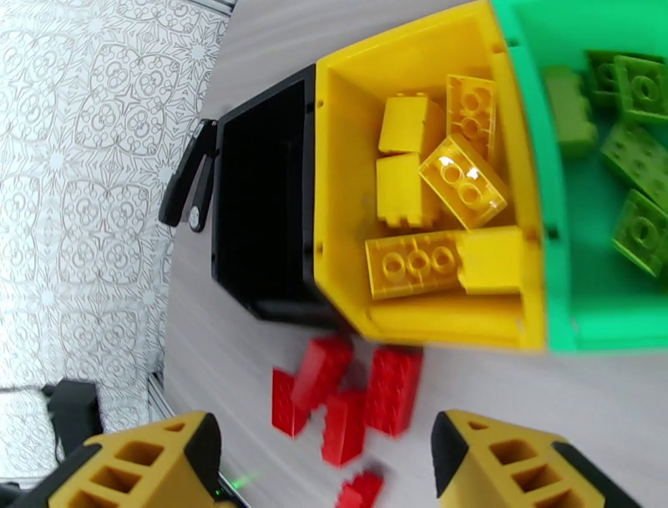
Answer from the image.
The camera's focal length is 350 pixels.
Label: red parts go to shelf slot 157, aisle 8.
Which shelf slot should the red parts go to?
Slot 157
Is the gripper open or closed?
The gripper is open.
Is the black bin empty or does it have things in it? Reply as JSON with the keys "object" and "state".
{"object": "black bin", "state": "empty"}
what is distance of the yellow bin at pixel [342, 192] to the camera
20.2 cm
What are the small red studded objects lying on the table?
Toy building bricks
does the camera sit more than 30 cm from the green bin at pixel [554, 276]
Reply YES or NO.
NO
